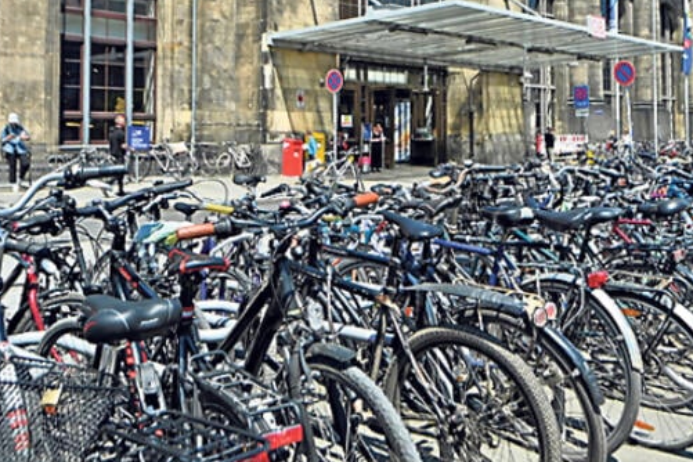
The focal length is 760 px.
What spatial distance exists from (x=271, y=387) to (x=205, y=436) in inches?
24.5

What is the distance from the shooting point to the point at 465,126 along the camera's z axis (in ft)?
81.4

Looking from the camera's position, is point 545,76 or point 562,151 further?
point 545,76

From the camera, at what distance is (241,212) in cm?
441

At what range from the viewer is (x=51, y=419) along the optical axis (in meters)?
1.71

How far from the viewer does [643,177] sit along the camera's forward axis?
28.2 feet

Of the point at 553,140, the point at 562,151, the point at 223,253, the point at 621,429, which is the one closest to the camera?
the point at 621,429

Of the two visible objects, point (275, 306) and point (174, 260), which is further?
point (174, 260)

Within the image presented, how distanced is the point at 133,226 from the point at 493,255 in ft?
6.71

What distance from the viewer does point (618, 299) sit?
402 cm

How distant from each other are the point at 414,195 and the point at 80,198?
344 inches

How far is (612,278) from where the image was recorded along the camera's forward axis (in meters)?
4.48

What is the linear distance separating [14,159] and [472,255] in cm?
1332

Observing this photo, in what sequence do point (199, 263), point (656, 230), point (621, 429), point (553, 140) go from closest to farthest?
1. point (199, 263)
2. point (621, 429)
3. point (656, 230)
4. point (553, 140)

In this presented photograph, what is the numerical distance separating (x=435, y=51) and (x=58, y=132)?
11059 millimetres

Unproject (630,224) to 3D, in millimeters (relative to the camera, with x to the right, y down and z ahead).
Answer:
(1873, -47, 5021)

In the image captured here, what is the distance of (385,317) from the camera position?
123 inches

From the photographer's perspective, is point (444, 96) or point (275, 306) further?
point (444, 96)

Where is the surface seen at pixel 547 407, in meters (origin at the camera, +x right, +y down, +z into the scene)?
(0.72, 0.63, 2.80)

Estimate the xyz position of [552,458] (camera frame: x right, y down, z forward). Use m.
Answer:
(0.74, 0.81, 2.81)

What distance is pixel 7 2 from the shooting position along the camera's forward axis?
51.2 ft

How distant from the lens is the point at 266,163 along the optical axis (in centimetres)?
1867

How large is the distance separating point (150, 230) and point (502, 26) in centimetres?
1689
